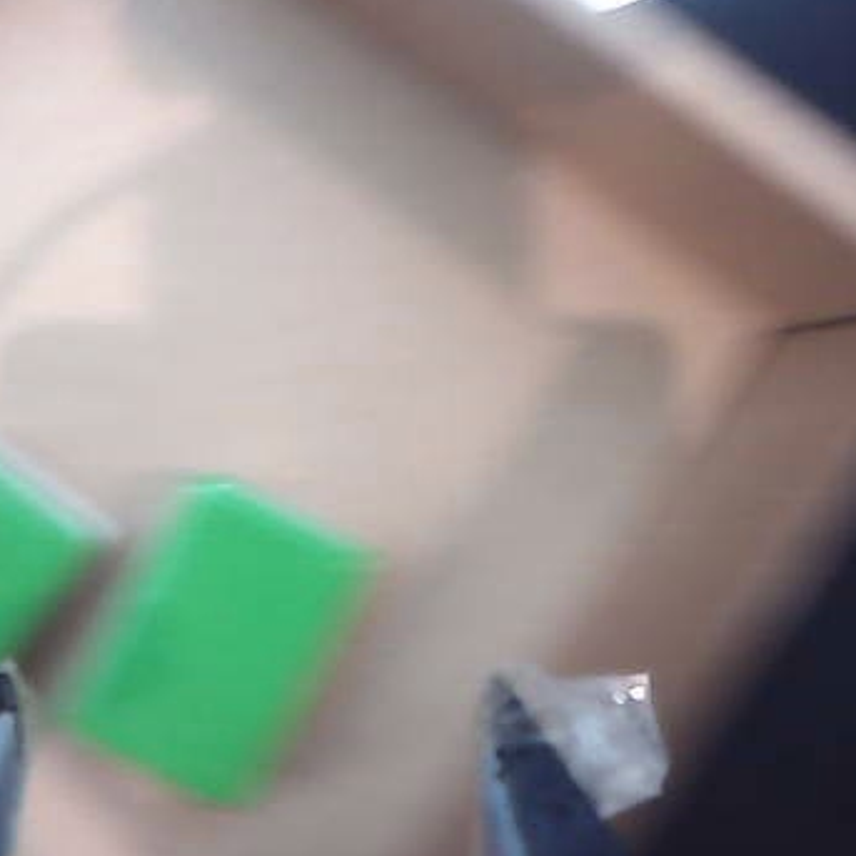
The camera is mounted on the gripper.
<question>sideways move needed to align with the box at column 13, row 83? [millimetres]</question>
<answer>55 millimetres to the left</answer>
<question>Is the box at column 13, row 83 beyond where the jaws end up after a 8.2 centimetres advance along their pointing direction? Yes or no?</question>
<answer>Yes</answer>
